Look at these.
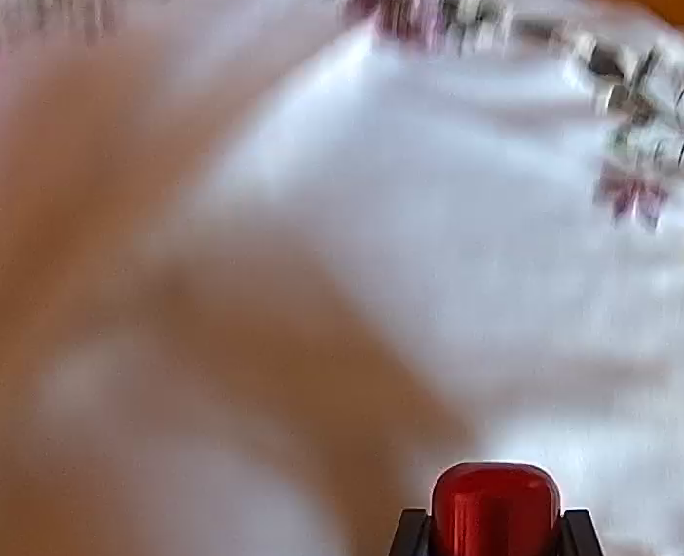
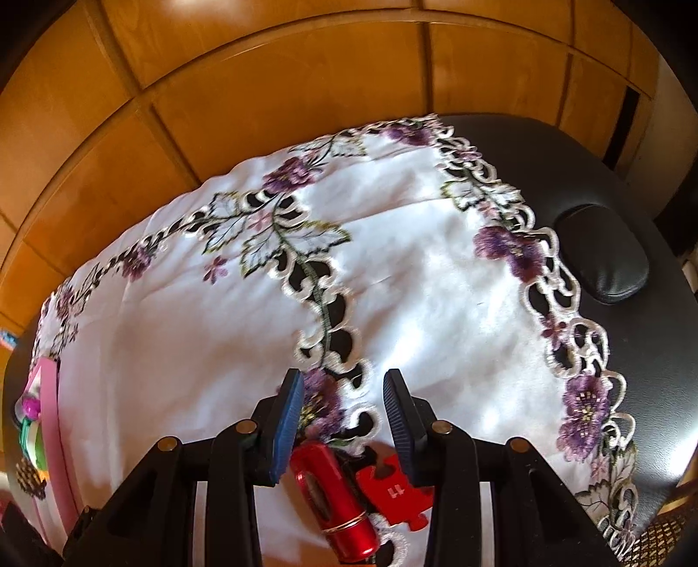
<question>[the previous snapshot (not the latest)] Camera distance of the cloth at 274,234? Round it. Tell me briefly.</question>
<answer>Depth: 18 cm.</answer>
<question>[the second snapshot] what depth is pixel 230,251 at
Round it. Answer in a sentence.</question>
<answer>The camera is 22 cm from pixel 230,251.</answer>
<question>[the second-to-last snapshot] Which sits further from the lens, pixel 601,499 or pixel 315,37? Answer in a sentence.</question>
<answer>Pixel 315,37 is more distant.</answer>
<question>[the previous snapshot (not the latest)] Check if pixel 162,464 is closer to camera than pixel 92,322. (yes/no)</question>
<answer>yes</answer>
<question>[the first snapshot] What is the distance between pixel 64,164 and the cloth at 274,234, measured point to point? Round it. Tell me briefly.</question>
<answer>Around 9 cm, point to point.</answer>
